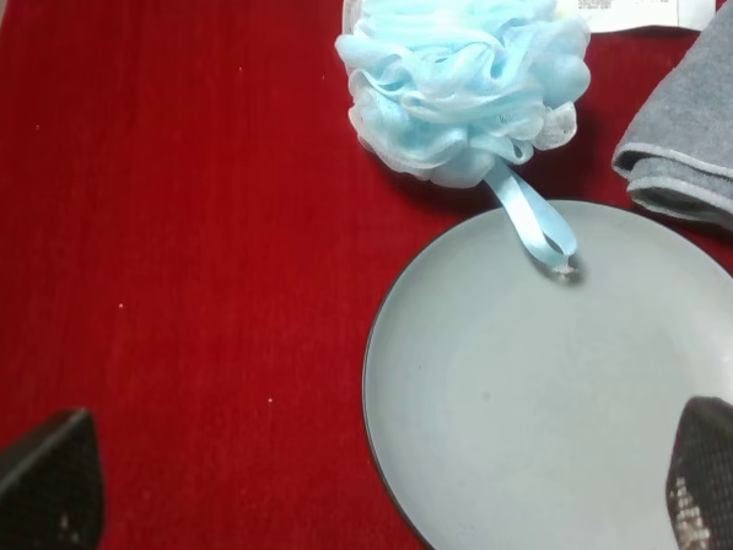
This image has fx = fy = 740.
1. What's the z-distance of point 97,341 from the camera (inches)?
16.6 inches.
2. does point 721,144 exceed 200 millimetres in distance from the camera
Yes.
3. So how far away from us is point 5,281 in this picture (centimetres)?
Looks like 43.6 centimetres.
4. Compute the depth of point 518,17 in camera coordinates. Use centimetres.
Approximately 38.2 centimetres.
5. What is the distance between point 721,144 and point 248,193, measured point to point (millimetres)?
Straight line: 277 millimetres.
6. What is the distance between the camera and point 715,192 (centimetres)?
Approximately 41.2 centimetres.
